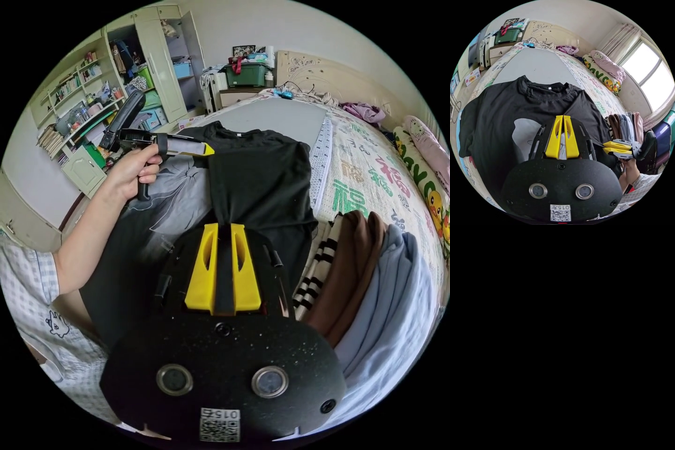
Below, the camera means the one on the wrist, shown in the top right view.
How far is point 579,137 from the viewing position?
3.08 inches

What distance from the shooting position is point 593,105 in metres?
0.33

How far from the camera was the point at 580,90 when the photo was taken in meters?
0.34

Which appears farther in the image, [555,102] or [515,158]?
[555,102]

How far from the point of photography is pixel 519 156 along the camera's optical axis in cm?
11.7

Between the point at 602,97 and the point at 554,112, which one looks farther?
the point at 602,97

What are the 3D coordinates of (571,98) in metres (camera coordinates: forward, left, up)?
(0.289, -0.037, 0.071)

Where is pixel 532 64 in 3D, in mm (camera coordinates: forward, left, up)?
(336, 212, 336)

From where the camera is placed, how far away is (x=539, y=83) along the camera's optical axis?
272 mm

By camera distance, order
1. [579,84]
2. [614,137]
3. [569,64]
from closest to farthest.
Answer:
[614,137]
[579,84]
[569,64]

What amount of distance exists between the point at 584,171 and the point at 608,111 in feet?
1.84

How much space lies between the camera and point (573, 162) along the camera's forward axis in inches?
1.88

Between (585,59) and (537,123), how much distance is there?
5.661ft

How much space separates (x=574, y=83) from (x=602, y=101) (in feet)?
0.92

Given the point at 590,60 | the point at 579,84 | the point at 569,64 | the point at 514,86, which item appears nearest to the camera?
the point at 514,86

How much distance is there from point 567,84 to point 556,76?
0.11m

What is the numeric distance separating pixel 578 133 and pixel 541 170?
0.199 ft

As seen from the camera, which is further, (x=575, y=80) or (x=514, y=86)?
(x=575, y=80)

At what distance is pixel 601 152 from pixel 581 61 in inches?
69.46

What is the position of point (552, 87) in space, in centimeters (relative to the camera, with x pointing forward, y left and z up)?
(27.7, 4.8, 11.9)

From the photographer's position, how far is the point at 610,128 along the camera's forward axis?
0.33 meters

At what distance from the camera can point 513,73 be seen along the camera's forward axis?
23.6cm

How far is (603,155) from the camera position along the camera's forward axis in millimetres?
219
